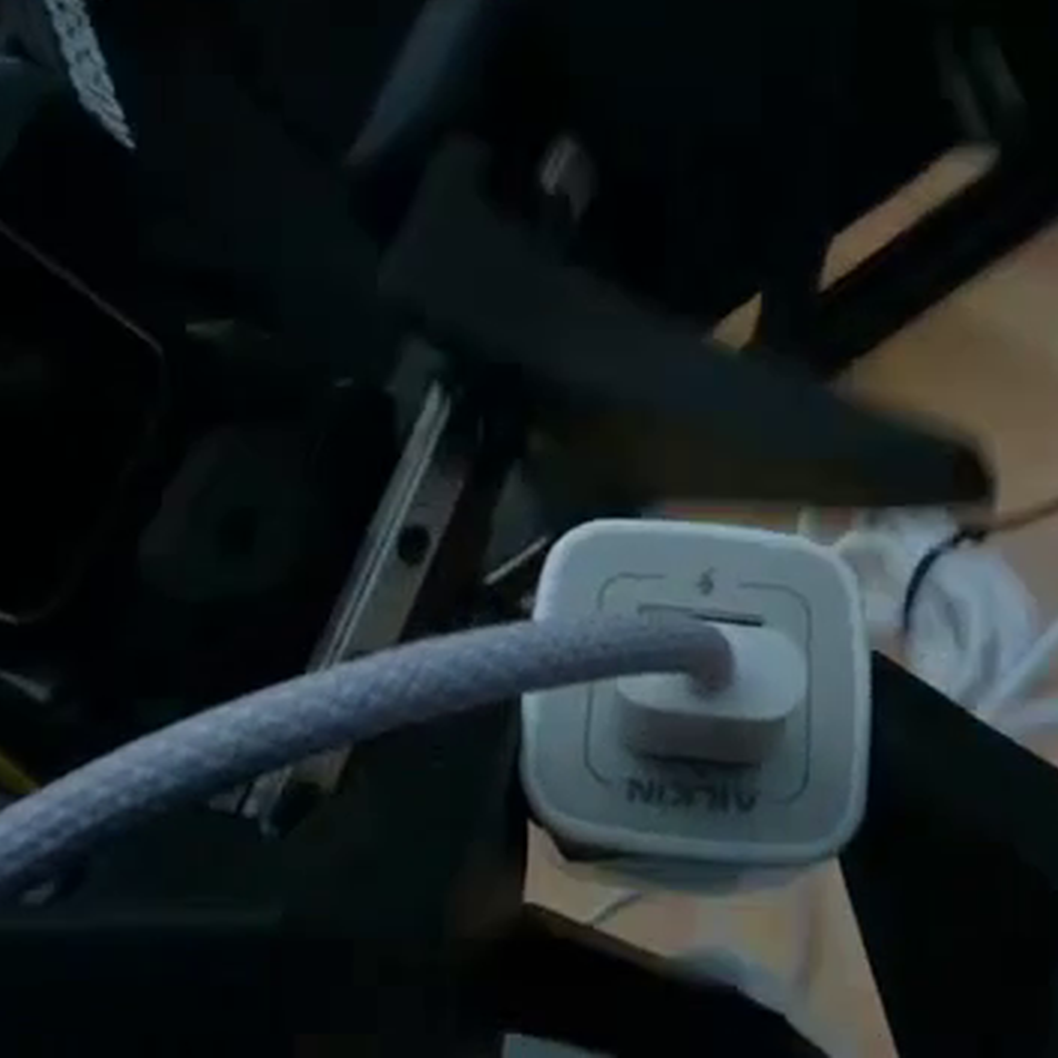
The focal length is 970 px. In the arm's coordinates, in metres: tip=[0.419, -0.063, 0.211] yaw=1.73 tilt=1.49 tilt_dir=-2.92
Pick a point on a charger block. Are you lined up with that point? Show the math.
Charger block: at (696, 828)
Where the gripper would land if lowered straight down: below the picture
Error right in the picture: about 0.004 m
Error up in the picture: about -0.029 m, ignoring height (the point only appears above the landing spot because of the viewpoint)
Picture right, in the arm's axes = (cos(yaw), sin(yaw)) = (cos(1.73), sin(1.73)) = (-0.159, 0.987)
Picture up, in the arm's axes = (-sin(yaw), cos(yaw)) = (-0.987, -0.159)
Move = error right * picture right + error up * picture up = 0.004 * (-0.159, 0.987) + (-0.029) * (-0.987, -0.159) = (0.028, 0.009) m
Target = tip + move = (0.419, -0.063) + (0.028, 0.009) = (0.447, -0.054) m
Length of the move = sqrt(0.028^2 + 0.009^2) = 0.029 m
Lined up (within 0.02 m)? 0.029 >= 0.02, so no
